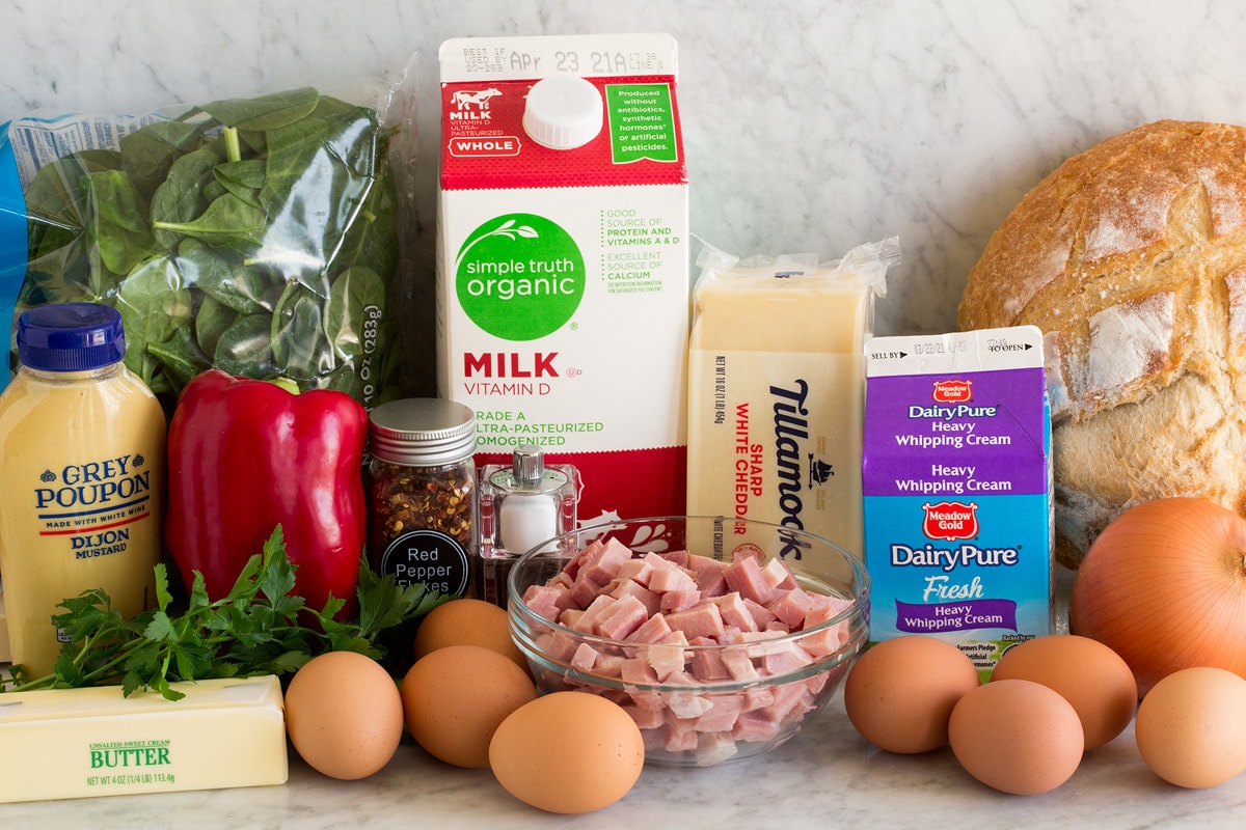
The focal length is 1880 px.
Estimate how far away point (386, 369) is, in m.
0.793
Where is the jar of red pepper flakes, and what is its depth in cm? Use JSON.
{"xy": [423, 493], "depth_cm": 71.3}
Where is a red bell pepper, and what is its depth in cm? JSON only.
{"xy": [266, 485], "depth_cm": 69.3}
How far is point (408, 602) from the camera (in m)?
0.693
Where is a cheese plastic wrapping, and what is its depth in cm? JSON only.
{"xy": [783, 387], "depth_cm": 75.5}
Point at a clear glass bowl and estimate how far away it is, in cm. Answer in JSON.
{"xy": [694, 641], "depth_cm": 64.2}
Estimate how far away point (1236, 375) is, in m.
0.724
